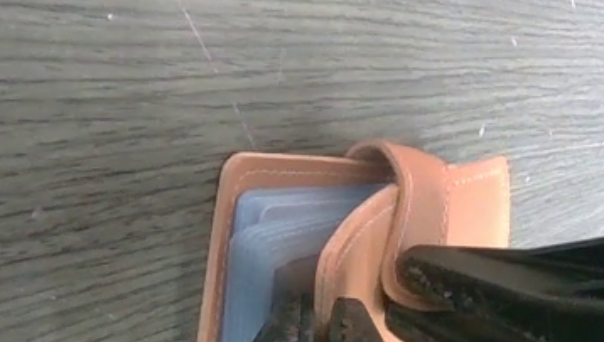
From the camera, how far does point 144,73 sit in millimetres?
136

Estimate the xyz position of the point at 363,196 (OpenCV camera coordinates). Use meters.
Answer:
(0.016, 0.007, 0.187)

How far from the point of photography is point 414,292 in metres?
0.162

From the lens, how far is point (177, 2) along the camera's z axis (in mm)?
139

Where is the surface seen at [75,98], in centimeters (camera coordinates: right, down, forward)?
(-3.8, -1.2, 12.6)

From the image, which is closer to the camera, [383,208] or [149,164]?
[149,164]

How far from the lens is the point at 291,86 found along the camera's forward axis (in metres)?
0.167

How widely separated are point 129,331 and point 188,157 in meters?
0.036

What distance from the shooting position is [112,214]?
0.135m

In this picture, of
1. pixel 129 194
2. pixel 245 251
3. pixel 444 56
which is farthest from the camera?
pixel 444 56

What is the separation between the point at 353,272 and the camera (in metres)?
0.151

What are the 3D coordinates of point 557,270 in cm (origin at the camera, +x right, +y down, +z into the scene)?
(5.6, 2.2, 15.5)

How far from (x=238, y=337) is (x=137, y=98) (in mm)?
58

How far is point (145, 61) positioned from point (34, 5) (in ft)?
0.076

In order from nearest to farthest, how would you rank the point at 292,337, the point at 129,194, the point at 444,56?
the point at 292,337
the point at 129,194
the point at 444,56

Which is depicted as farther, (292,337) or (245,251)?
(245,251)

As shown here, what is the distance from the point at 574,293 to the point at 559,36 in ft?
0.539

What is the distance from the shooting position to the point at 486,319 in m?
0.143

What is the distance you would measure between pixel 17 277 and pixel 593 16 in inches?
10.11

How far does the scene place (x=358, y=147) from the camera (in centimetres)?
18.5

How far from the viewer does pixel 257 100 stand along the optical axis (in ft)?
0.523

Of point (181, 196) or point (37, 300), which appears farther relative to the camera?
point (181, 196)

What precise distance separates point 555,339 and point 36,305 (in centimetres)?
9.3
